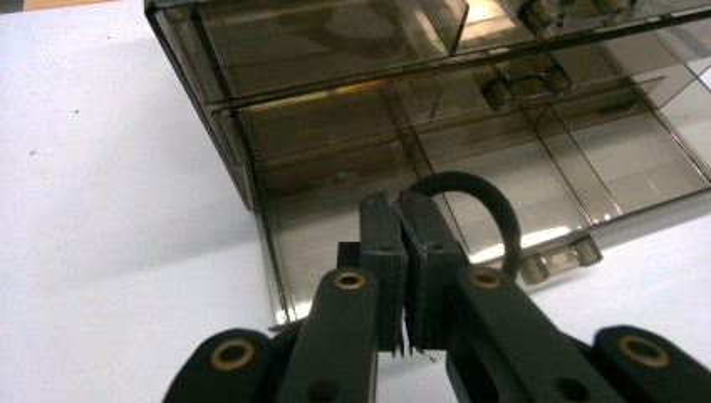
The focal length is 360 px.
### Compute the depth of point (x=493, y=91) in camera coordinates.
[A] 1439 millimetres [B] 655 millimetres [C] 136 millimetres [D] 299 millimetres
C

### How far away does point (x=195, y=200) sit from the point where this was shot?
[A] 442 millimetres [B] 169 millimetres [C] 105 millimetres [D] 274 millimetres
B

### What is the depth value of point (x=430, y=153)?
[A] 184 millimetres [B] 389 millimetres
A

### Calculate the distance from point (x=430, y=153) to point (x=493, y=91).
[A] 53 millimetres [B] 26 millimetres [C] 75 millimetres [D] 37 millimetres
A

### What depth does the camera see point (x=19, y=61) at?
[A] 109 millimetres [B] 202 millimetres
B

